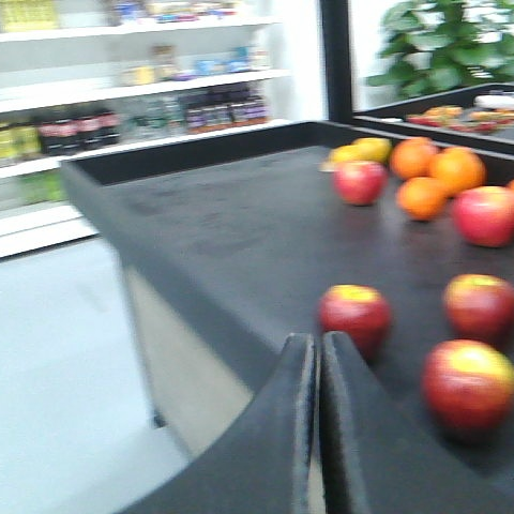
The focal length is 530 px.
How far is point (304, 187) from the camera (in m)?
1.18
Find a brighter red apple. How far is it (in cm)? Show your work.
Location: (486, 209)
Opposite edges: (485, 186), (485, 245)
Size in the image = 245 - 186 = 59 px
True size ≈ 9.2 cm
Distance = focal length × true size / size in the image = 530 × 9.2 / 59 = 82.6 cm
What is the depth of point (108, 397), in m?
1.59
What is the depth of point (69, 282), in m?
2.34
